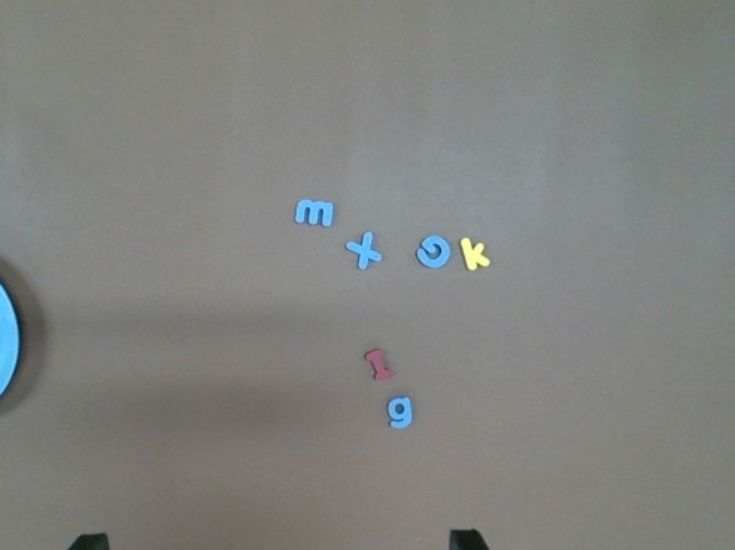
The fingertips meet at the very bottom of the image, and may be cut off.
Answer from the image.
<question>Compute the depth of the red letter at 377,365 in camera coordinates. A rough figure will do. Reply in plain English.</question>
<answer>It's 0.60 m away.</answer>
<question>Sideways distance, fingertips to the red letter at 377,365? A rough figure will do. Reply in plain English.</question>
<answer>About 0.08 m to the right.</answer>
